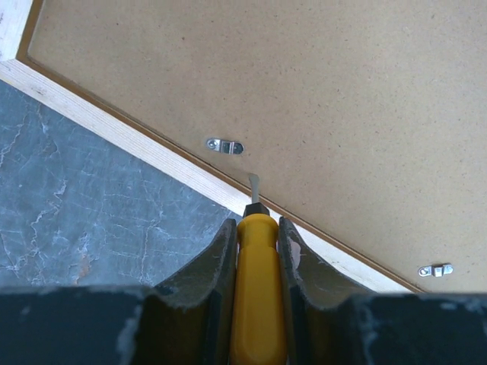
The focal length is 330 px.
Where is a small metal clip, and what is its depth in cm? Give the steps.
Location: (224, 145)
Opposite edges: (205, 143), (244, 150)
Apparent size = sqrt((244 - 205)^2 + (150 - 143)^2) = 40 px
Physical size: about 2.3 cm
Depth = focal length * physical size / apparent size = 330 * 2.3 / 40 = 19.0 cm
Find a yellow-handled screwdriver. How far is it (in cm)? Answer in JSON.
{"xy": [259, 289], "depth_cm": 9.7}
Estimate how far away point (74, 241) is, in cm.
24.1
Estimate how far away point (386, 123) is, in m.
0.192
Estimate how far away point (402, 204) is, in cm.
21.4
